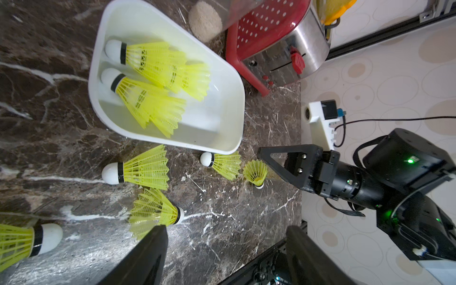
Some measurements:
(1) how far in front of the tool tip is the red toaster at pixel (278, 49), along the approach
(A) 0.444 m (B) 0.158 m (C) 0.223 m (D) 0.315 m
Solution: D
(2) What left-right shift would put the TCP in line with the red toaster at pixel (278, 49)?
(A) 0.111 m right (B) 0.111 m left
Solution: A
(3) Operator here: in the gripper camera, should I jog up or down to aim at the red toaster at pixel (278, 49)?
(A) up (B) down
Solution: A
